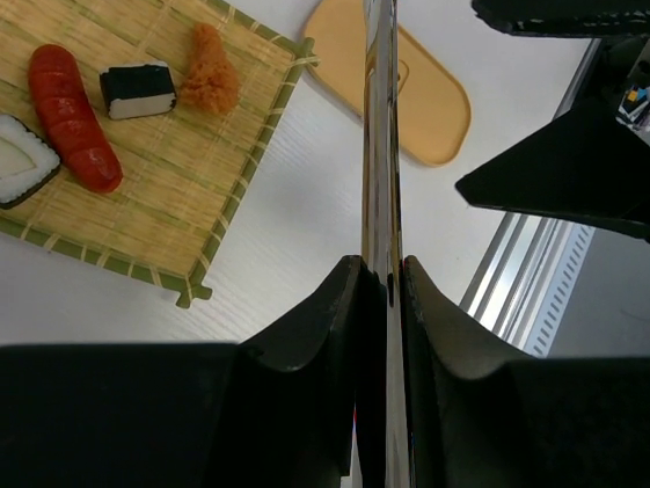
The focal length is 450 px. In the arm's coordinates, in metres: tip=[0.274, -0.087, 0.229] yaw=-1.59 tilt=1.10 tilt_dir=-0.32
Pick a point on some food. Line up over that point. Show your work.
Food: at (65, 114)
Spot straight below the gripper: (236, 273)
Error right in the picture ≈ -0.111 m
Error up in the picture ≈ 0.092 m
Picture right, in the arm's axes = (cos(yaw), sin(yaw)) = (cos(-1.59), sin(-1.59)) = (-0.019, -1.000)
Picture up, in the arm's axes = (-sin(yaw), cos(yaw)) = (1.000, -0.019)
Move = error right * picture right + error up * picture up = -0.111 * (-0.019, -1.000) + 0.092 * (1.000, -0.019) = (0.094, 0.109) m
Target = tip + move = (0.274, -0.087) + (0.094, 0.109) = (0.368, 0.022) m
Distance to move = sqrt(0.094^2 + 0.109^2) = 0.144 m
Lined up already (within 0.02 m)? 0.144 >= 0.02, so no
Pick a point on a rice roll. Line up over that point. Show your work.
Rice roll: at (140, 88)
Spot straight below the gripper: (236, 273)
Error right in the picture ≈ -0.073 m
Error up in the picture ≈ 0.112 m
Picture right, in the arm's axes = (cos(yaw), sin(yaw)) = (cos(-1.59), sin(-1.59)) = (-0.019, -1.000)
Picture up, in the arm's axes = (-sin(yaw), cos(yaw)) = (1.000, -0.019)
Move = error right * picture right + error up * picture up = -0.073 * (-0.019, -1.000) + 0.112 * (1.000, -0.019) = (0.113, 0.071) m
Target = tip + move = (0.274, -0.087) + (0.113, 0.071) = (0.387, -0.016) m
Distance to move = sqrt(0.113^2 + 0.071^2) = 0.133 m
Lined up already (within 0.02 m)? 0.133 >= 0.02, so no
